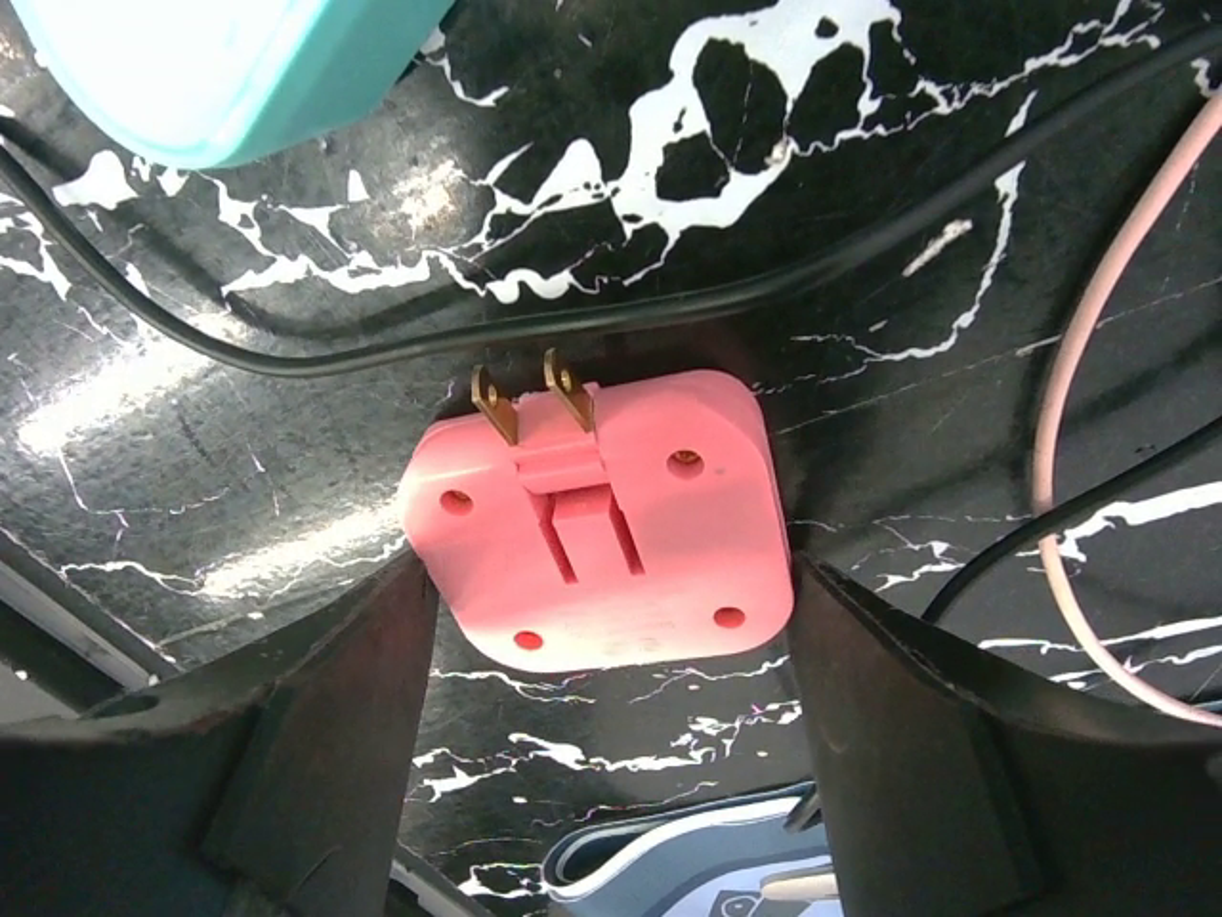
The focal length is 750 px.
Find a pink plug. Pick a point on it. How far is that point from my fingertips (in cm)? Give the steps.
Where the fingertips would meet: pixel (609, 564), depth ≈ 14.9 cm
Pink plug: pixel (600, 516), depth ≈ 12.6 cm
Ahead = object depth − fingertip depth = 12.6 − 14.9 = -2.3 cm
Right of the fingertips ≈ -0.1 cm
Down from the fingertips ≈ -1.1 cm
Straight-line distance = √(ahead² + right² + down²) = √((-2.3)² + (-0.1)² + (-1.1)²) = 2.6 cm
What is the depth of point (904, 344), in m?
0.119
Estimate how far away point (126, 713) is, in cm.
7.2
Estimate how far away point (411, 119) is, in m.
0.106
